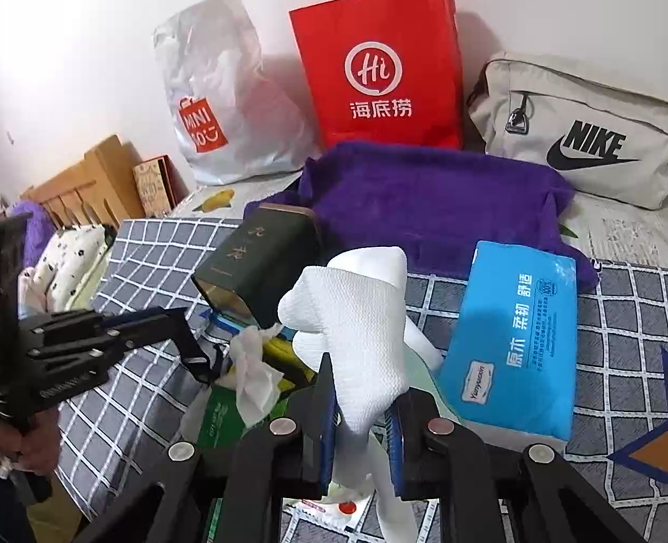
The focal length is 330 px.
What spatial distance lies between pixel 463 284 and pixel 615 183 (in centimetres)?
29.3

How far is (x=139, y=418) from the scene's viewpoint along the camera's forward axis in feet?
0.831

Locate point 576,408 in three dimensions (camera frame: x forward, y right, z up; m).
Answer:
(0.177, 0.175, -0.100)

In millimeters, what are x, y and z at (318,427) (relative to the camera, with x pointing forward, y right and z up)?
(76, -5, -39)

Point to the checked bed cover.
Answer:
(649, 322)

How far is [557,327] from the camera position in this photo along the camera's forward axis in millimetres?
174

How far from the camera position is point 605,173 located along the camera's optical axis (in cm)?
31.7

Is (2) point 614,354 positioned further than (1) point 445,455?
Yes

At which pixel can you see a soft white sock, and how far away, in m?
(362, 322), 0.097 m

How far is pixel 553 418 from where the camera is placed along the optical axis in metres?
0.139

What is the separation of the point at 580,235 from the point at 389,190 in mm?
257

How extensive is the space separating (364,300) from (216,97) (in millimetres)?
467

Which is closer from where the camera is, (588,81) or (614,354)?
(614,354)

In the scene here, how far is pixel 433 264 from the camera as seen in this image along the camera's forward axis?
0.305 m

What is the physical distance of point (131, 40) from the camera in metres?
0.580

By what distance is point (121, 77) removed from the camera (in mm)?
671

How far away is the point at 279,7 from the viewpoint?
0.472m

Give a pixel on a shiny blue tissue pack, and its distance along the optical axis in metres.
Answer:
[517, 336], 0.179 metres

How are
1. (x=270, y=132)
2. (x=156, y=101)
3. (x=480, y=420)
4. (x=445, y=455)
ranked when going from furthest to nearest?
1. (x=156, y=101)
2. (x=270, y=132)
3. (x=480, y=420)
4. (x=445, y=455)

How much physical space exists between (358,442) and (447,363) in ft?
0.368

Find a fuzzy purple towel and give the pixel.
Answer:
(434, 192)
